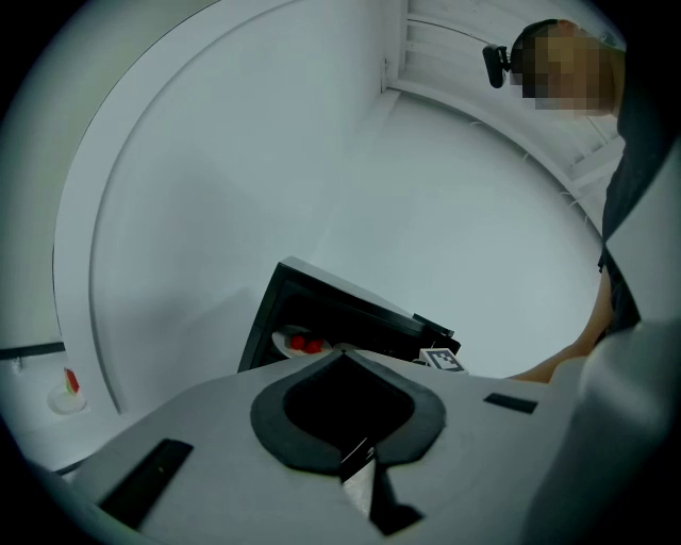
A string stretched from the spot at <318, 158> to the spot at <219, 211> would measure 23.5 inches.
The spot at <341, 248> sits 38.9 inches from the camera.
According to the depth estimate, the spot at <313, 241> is 38.4 inches from the camera.
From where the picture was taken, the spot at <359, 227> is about 38.8 inches away.
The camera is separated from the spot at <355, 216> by 39.0 inches.
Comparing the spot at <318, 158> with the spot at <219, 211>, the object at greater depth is the spot at <318, 158>.
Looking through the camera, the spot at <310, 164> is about 28.4 inches away.
